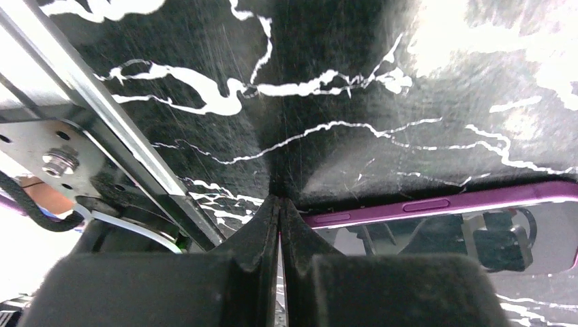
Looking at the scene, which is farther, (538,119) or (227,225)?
(227,225)

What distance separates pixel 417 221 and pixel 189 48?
11.2cm

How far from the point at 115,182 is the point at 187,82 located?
97 mm

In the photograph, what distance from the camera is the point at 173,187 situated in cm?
16.5

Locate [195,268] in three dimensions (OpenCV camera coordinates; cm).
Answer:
(-1.0, 1.1, 3.3)

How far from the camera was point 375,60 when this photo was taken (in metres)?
0.081

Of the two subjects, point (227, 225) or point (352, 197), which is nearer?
point (352, 197)

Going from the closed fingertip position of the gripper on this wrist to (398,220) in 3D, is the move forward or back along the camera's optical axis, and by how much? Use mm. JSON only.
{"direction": "back", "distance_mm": 21}

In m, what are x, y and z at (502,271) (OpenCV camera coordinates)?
(0.116, 0.056, 0.154)

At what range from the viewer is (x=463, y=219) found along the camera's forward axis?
0.121m

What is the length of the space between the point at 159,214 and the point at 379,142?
0.463 ft

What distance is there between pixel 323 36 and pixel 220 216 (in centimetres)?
12.7

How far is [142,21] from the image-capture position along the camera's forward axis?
8.6 centimetres

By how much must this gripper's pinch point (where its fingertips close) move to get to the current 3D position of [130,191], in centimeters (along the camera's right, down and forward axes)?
(-8.7, -0.3, 2.1)

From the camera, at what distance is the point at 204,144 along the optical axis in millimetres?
126

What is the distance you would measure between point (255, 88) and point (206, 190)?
76 millimetres

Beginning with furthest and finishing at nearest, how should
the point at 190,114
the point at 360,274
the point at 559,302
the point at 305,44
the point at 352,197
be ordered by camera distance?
the point at 559,302 > the point at 352,197 > the point at 190,114 > the point at 305,44 > the point at 360,274

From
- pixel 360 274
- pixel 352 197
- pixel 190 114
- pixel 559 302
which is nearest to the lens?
pixel 360 274

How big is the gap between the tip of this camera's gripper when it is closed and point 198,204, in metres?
0.051

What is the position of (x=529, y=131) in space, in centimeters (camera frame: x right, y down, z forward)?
(7.6, -1.1, 8.9)

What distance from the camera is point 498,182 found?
109 millimetres

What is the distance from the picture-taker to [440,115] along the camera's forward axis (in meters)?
0.091

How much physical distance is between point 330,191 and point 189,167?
68 millimetres

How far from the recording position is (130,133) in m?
0.133

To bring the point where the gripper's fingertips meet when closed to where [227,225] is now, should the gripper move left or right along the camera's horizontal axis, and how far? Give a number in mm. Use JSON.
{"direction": "left", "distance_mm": 32}

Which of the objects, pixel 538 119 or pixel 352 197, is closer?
pixel 538 119

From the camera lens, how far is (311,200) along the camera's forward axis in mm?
143
